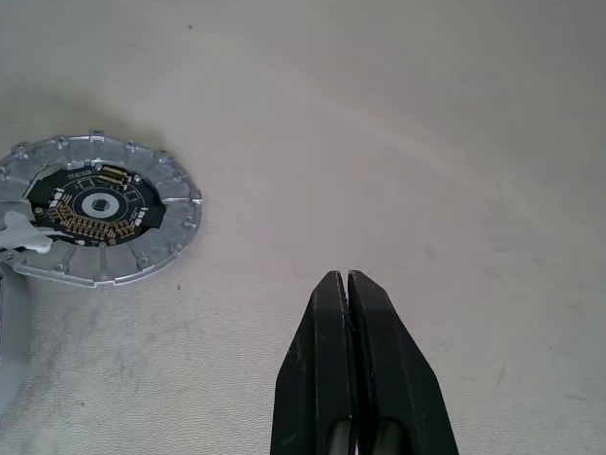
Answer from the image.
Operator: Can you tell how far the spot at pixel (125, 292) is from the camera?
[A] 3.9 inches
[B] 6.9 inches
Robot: [B]
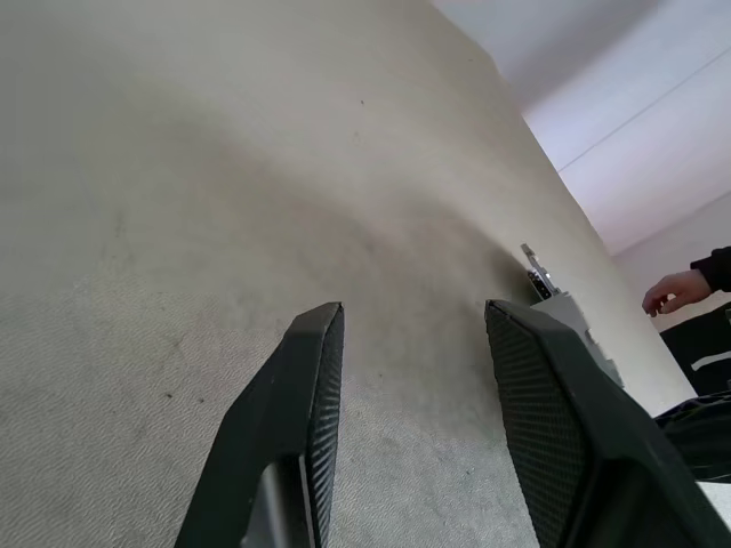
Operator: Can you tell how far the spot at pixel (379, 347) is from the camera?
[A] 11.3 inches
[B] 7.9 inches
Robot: [B]
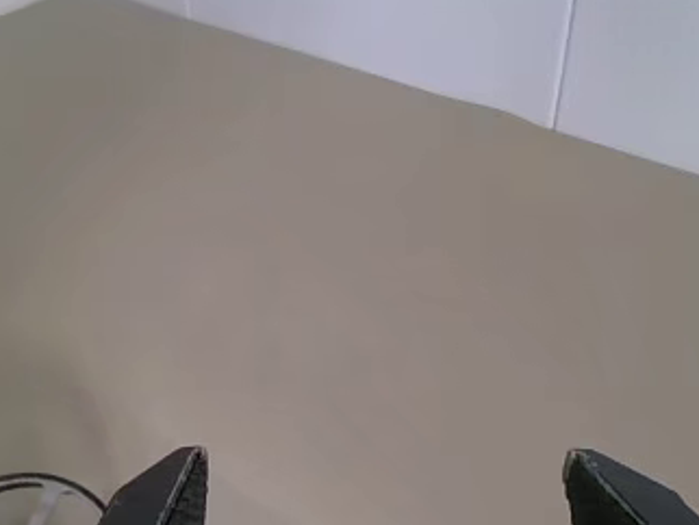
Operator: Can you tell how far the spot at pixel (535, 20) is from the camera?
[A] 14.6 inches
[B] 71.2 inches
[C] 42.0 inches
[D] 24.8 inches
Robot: [D]
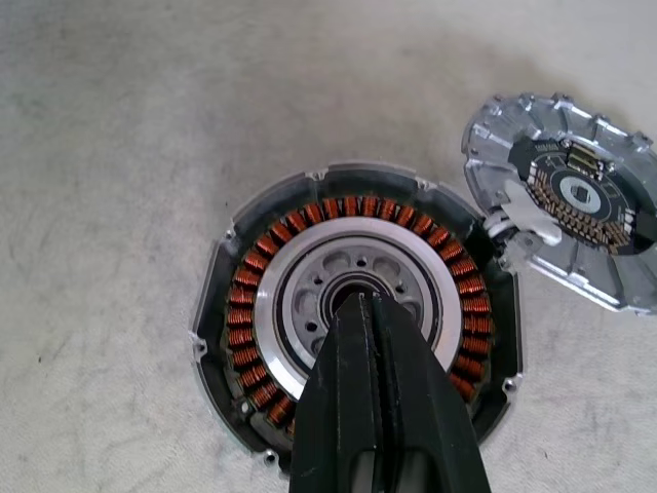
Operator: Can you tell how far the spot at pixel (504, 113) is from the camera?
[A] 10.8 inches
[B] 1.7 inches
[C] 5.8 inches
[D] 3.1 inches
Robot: [C]
